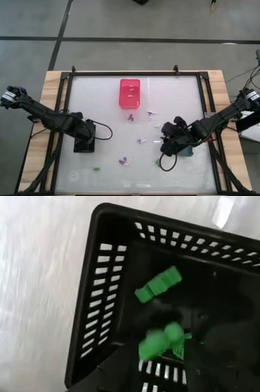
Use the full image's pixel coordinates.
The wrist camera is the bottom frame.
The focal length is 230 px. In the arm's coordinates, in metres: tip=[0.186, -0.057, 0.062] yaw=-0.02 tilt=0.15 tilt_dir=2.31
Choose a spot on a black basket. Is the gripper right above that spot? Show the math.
Black basket: pixel (102, 285)
Spot straight below the gripper: (164, 311)
Offset right in the picture: about -0.038 m
Offset up in the picture: about 0.024 m
Picture right, in the arm's axes = (cos(yaw), sin(yaw)) = (cos(-0.02), sin(-0.02)) = (1.000, -0.020)
Picture up, in the arm's axes = (-sin(yaw), cos(yaw)) = (0.020, 1.000)
Move = offset right * picture right + offset up * picture up = -0.038 * (1.000, -0.020) + 0.024 * (0.020, 1.000) = (-0.038, 0.025) m
Goal = tip + move = (0.186, -0.057) + (-0.038, 0.025) = (0.148, -0.032) m
Length of the move = sqrt((-0.038)^2 + 0.025^2) = 0.045 m
Lined up (within 0.02 m)? 0.045 >= 0.02, so no
